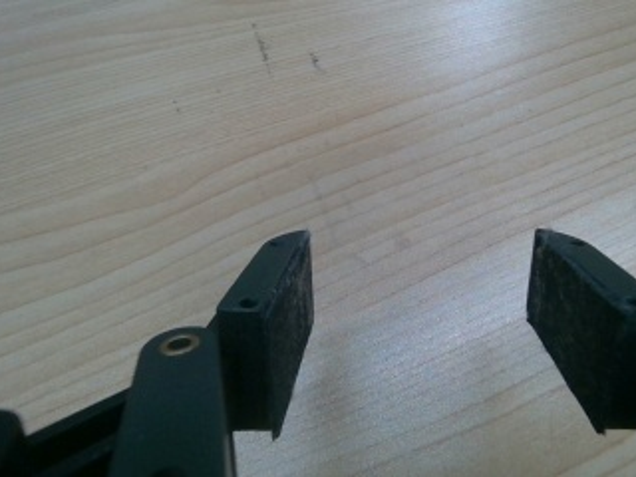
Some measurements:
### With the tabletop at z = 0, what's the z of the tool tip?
2.8 cm.

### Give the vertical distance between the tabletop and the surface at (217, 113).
0.0 cm.

